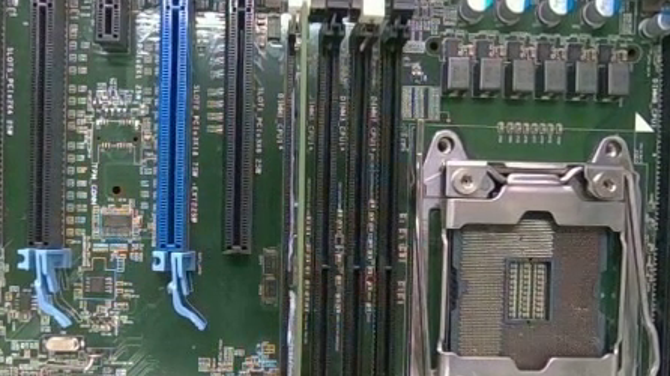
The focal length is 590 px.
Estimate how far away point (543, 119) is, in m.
0.20
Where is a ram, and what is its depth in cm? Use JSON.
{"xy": [292, 229], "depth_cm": 19.2}
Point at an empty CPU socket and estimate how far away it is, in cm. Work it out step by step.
Location: (534, 294)
Endpoints: (410, 286), (644, 289)
Apparent size = sqrt((644 - 410)^2 + (289 - 286)^2) = 234 px
True size ≈ 7.8 cm
Depth = focal length * true size / apparent size = 590 * 7.8 / 234 = 19.7 cm
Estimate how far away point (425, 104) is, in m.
0.20
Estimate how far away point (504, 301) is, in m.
0.20
